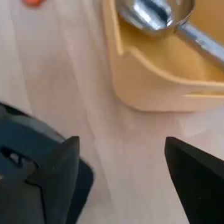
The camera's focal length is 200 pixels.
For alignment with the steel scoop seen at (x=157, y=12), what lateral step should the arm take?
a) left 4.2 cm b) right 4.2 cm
b
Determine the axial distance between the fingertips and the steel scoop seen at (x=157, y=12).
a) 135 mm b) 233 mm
a
